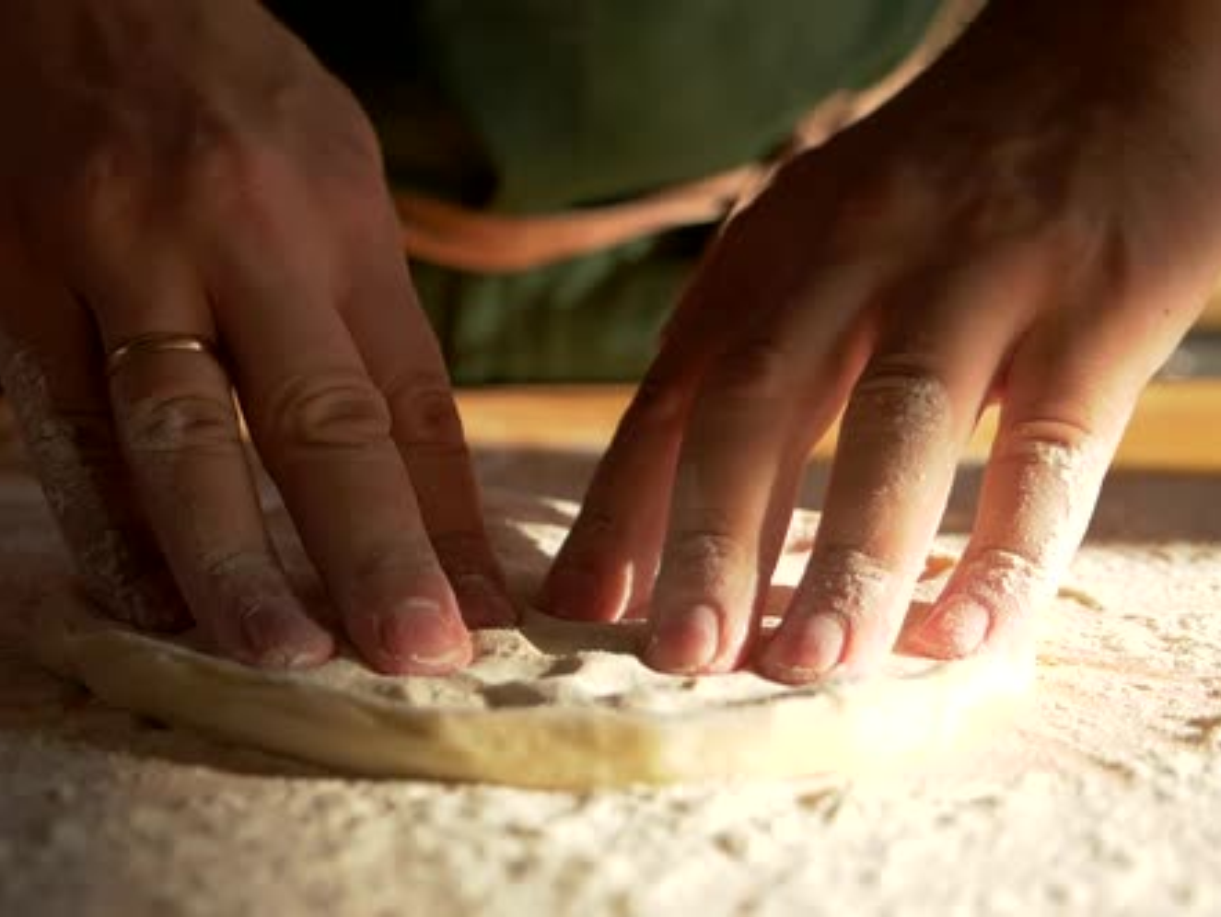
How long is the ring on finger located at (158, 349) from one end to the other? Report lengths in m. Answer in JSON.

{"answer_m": 0.020}

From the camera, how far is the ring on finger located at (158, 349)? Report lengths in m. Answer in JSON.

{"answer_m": 0.515}

